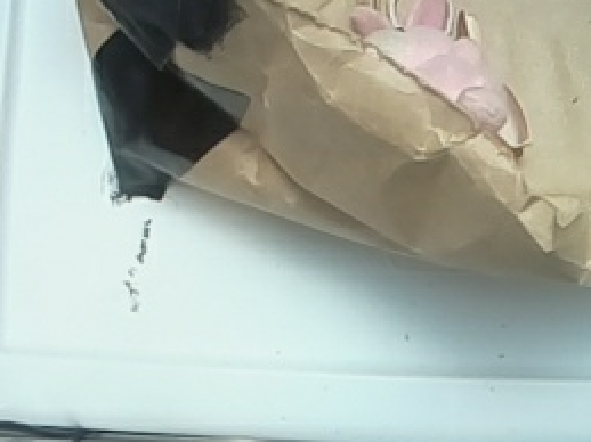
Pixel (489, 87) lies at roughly 0.257 m from the camera.
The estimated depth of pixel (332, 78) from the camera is 0.186 m.
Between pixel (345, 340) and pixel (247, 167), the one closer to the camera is pixel (247, 167).
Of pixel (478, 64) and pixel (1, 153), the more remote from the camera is pixel (1, 153).
